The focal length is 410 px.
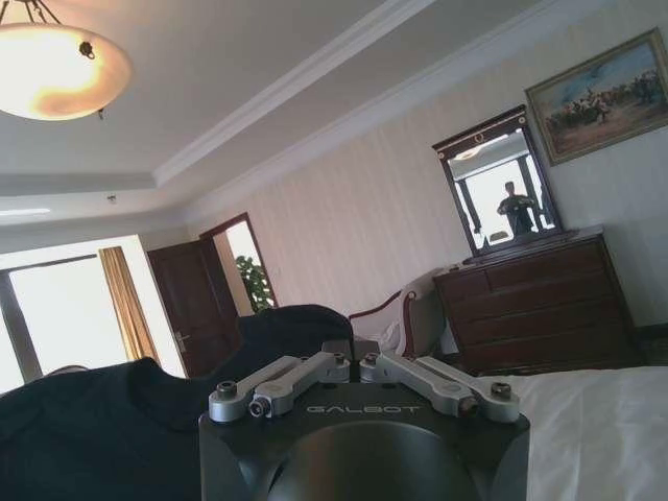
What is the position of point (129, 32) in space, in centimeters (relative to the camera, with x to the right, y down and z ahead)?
(-96.2, -107.3, 195.2)

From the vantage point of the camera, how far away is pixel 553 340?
104.13 inches

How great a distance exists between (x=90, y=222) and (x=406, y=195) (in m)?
3.295

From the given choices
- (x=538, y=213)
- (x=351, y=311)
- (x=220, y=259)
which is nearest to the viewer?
(x=538, y=213)

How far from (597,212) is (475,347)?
1251 millimetres

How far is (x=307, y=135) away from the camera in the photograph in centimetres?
382.7

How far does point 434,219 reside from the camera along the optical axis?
3.390 m

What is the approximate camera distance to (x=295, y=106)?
3.092 meters

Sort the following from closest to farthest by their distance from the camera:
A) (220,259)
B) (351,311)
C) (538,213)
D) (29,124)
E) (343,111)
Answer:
(29,124) → (538,213) → (343,111) → (351,311) → (220,259)

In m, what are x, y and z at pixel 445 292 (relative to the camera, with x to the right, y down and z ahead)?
(0.856, 0.285, 2.997)

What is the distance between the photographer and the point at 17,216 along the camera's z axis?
3.510m

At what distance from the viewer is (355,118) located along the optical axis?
3.611 meters

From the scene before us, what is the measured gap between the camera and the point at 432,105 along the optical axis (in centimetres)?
323.4

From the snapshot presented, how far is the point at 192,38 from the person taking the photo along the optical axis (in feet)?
7.014

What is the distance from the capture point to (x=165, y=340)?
179.12 inches

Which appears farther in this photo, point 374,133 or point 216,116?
point 374,133

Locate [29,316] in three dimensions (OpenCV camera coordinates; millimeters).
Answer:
(-2980, 625, 4022)

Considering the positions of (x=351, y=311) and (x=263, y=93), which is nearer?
(x=263, y=93)

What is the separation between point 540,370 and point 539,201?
1182 mm

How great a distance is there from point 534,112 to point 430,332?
5.795 ft

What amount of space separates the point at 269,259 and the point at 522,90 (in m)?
2.834

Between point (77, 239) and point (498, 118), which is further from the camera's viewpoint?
point (77, 239)

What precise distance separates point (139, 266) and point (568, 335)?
165.37 inches
